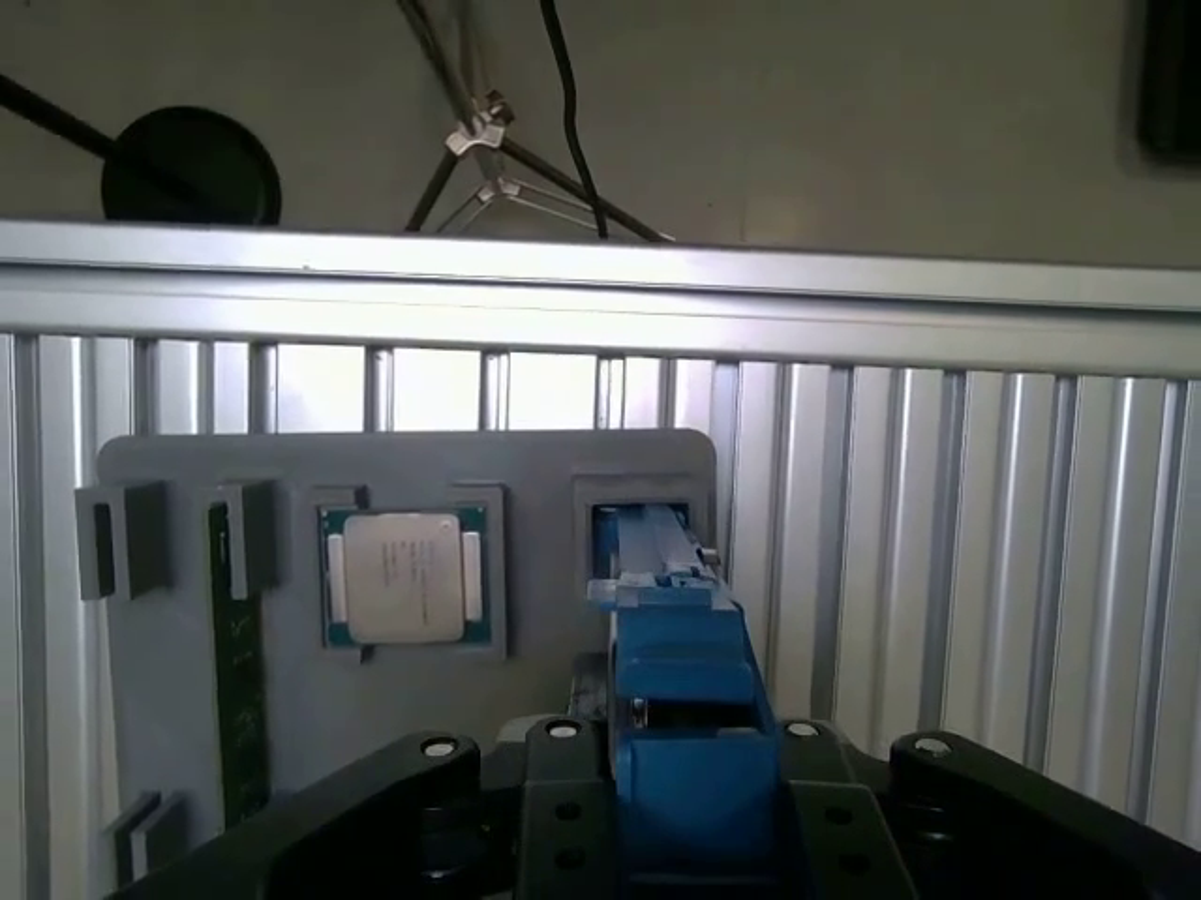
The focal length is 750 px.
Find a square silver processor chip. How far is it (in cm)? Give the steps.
Position in the image: (402, 557)
Opposite edges: (401, 515), (405, 643)
Span in the image = √((405 - 401)² + (643 - 515)²) = 128 px
Real span ≈ 4.1 cm
Depth = focal length · real span / span in the image = 750 · 4.1 / 128 = 24.0 cm
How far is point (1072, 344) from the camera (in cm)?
25.8
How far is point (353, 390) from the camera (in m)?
0.251
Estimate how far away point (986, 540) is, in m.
0.261
